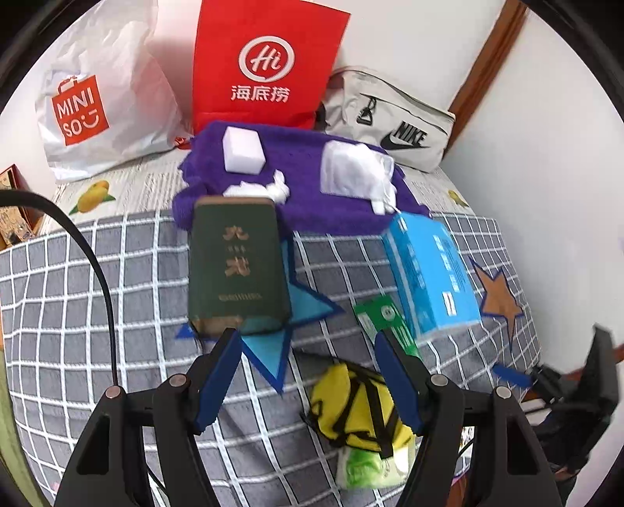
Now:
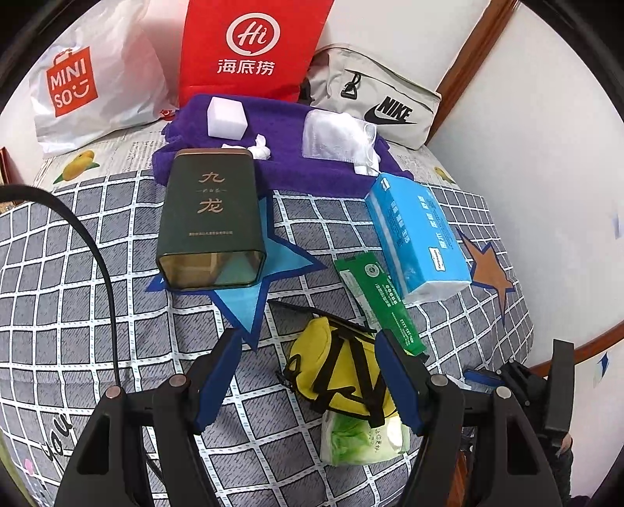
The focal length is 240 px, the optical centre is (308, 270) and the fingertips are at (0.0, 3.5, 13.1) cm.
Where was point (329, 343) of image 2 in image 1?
[348, 389]
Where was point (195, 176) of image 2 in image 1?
[218, 229]
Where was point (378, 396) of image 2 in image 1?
[389, 432]
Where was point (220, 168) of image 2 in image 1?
[243, 220]
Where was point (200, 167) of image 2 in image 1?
[223, 219]
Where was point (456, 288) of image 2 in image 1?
[466, 327]
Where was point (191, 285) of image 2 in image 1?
[218, 333]
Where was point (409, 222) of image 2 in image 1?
[424, 267]
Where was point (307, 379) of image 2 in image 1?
[328, 421]
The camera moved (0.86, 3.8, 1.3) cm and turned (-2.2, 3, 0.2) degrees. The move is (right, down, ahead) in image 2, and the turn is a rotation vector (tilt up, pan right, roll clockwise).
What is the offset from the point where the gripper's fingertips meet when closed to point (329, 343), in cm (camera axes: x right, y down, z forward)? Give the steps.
Same point in image 1: (348, 389)
Lens distortion: too large to triangulate
Depth ≈ 17.0 cm
Right of the camera ≈ 1.6 cm
Down from the camera ≈ 5.3 cm
From the fingertips = (right, down, depth) - fingertips = (1.6, 5.3, 17.0) - (0.0, 3.5, 13.1) = (1.6, 1.8, 3.9) cm
Is that point where the fingertips would close? no
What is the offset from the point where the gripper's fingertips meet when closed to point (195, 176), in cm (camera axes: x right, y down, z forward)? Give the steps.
Same point in image 1: (218, 229)
Lens distortion: too large to triangulate
Depth ≈ 17.2 cm
Right of the camera ≈ -9.4 cm
Down from the camera ≈ -7.8 cm
From the fingertips = (right, down, depth) - fingertips = (-9.4, -7.8, 17.2) - (0.0, 3.5, 13.1) = (-9.4, -11.3, 4.1) cm
Is that point where the fingertips would close? no
